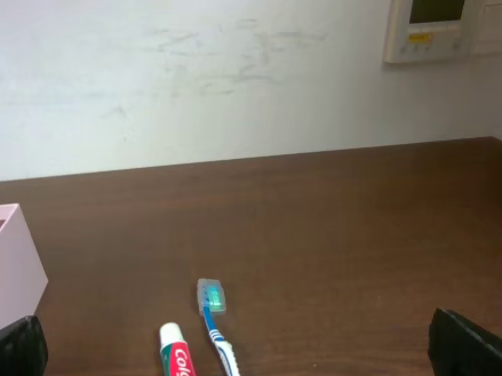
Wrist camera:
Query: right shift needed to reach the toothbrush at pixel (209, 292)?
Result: No
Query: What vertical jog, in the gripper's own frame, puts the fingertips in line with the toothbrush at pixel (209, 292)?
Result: Down by 14.3 cm
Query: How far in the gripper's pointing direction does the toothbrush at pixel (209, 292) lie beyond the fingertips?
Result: ~19.8 cm
